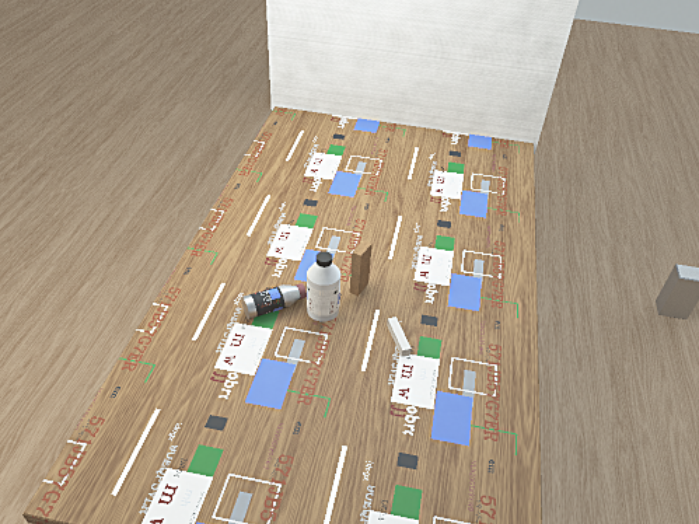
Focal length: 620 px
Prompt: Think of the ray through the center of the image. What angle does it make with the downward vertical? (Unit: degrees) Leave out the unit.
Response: 49

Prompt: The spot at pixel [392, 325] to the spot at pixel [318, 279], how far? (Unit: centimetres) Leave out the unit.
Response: 17

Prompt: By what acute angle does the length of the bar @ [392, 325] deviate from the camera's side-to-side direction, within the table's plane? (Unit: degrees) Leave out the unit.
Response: 74

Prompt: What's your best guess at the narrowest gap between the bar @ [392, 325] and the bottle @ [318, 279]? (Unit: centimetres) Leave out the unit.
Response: 10

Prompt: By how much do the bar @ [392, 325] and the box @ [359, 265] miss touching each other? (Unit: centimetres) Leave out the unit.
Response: 10

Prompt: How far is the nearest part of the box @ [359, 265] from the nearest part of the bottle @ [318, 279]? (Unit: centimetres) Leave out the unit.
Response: 4

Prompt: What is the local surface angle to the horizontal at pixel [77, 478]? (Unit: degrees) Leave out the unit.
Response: 0

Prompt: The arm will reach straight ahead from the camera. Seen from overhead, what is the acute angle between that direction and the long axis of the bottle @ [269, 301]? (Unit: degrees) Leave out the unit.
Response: 61

